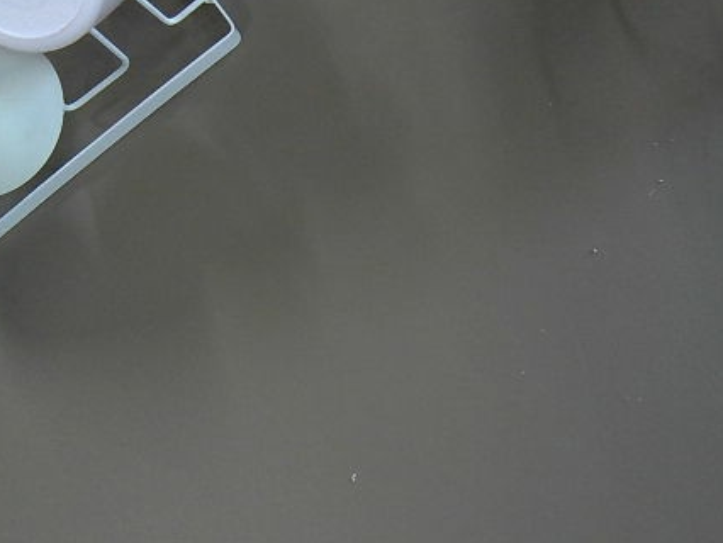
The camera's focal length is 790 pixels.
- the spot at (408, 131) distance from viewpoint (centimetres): 43
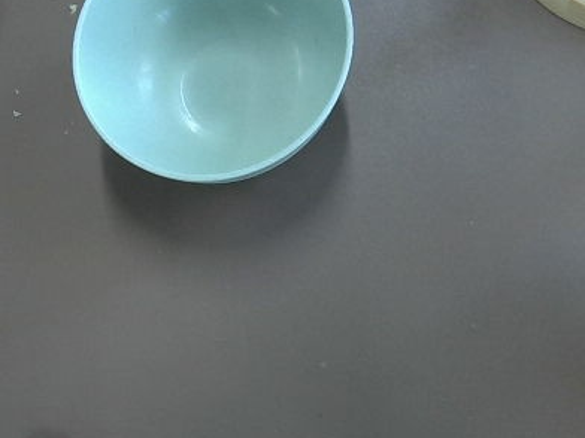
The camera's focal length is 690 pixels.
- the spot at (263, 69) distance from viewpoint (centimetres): 37
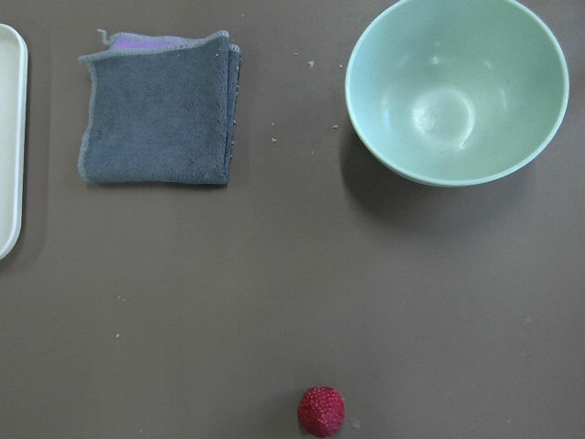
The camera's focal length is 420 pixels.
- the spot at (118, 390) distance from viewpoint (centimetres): 32
